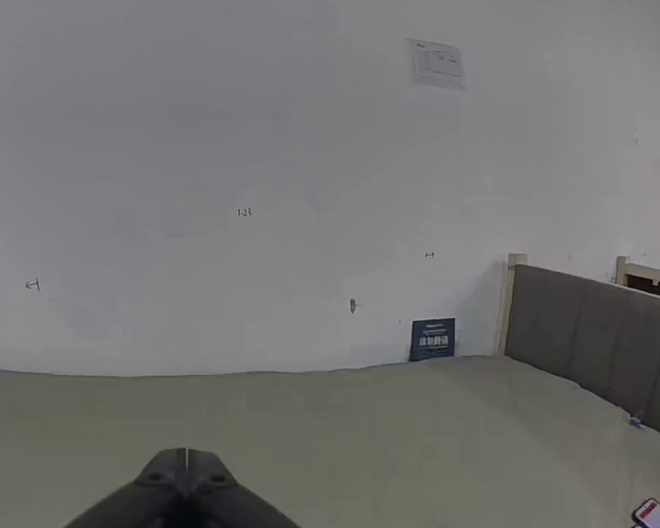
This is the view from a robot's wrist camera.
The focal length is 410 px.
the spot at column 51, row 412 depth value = 72 cm
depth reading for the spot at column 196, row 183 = 108 cm
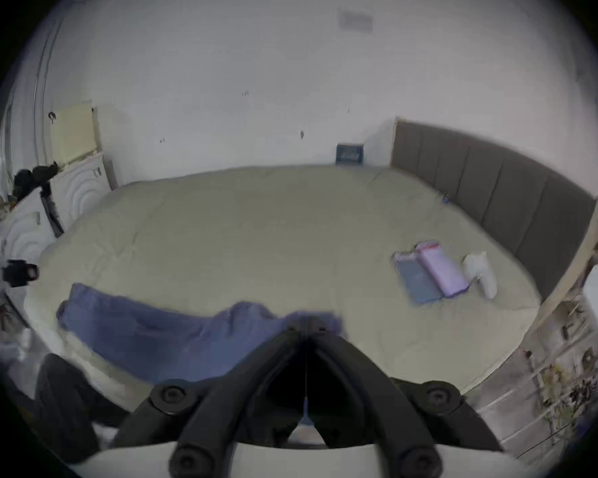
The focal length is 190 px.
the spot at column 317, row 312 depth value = 33 cm
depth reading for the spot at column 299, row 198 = 78 cm
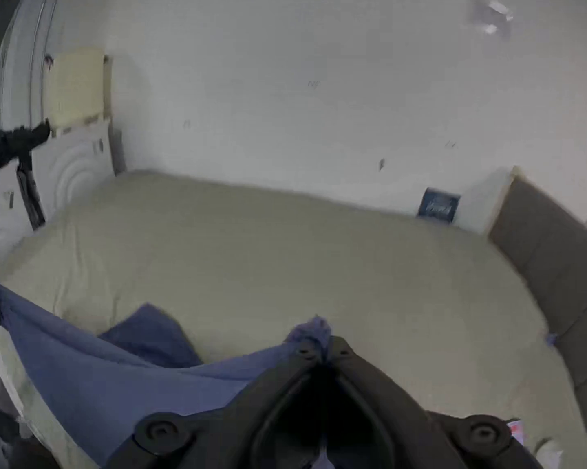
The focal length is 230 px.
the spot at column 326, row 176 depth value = 100 cm
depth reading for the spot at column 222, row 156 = 108 cm
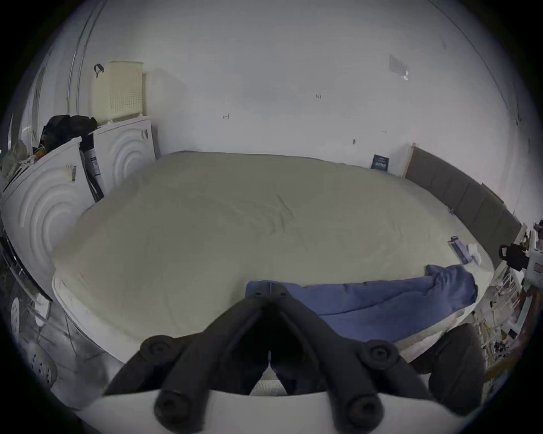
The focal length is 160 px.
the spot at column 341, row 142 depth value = 107 cm
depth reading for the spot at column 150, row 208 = 44 cm
